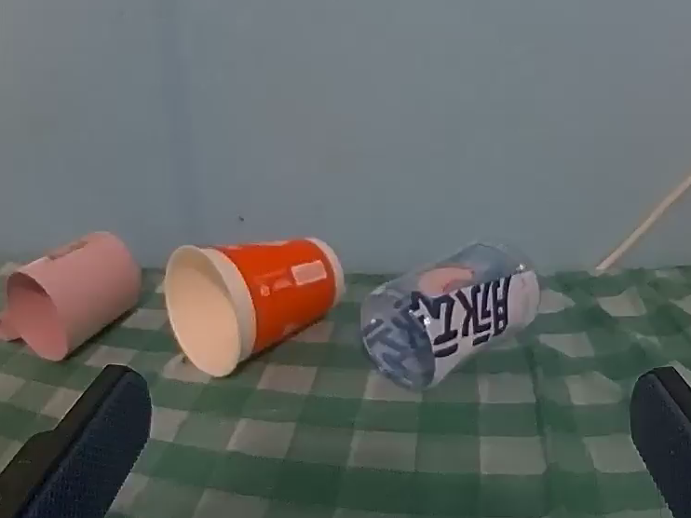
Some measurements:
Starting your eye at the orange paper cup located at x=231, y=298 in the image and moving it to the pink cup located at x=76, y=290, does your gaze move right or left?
left
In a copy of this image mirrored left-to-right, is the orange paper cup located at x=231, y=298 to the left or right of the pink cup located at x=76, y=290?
left
